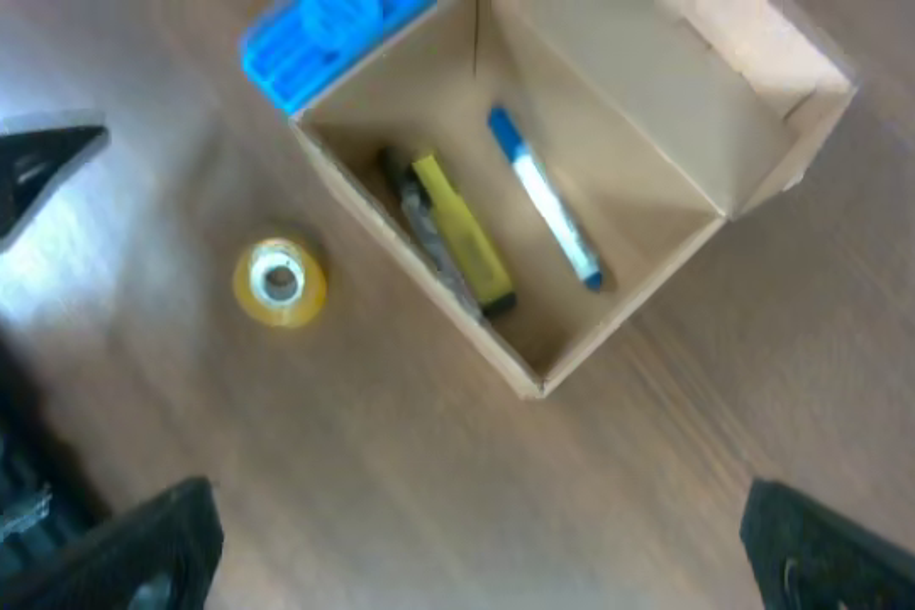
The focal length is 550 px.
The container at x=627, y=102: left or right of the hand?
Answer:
right
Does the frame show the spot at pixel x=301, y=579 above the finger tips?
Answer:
nope
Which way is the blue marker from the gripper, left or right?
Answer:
right
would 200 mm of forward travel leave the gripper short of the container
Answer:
yep
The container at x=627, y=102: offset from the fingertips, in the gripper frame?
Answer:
right by 74 mm / up by 47 mm / forward by 242 mm
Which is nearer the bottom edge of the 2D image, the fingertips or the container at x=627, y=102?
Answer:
the fingertips
